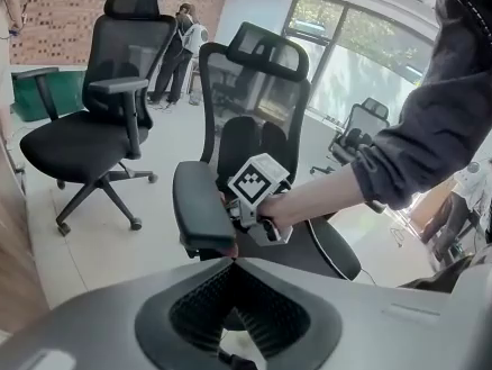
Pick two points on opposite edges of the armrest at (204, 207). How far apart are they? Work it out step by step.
Actual size ≈ 7.6 cm
Edges: (174, 214), (222, 204)
Apparent size = √((222 - 174)² + (214 - 204)²) = 49 px
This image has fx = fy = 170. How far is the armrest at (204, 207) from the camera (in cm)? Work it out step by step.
Distance = focal length · actual size / apparent size = 170 · 7.6 / 49 = 26.4 cm
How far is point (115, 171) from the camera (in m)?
0.898
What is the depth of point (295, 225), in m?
0.574
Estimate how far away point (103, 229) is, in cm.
73.9
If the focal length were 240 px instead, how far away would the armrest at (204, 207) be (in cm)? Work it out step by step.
Distance = focal length · actual size / apparent size = 240 · 7.6 / 49 = 37.2 cm
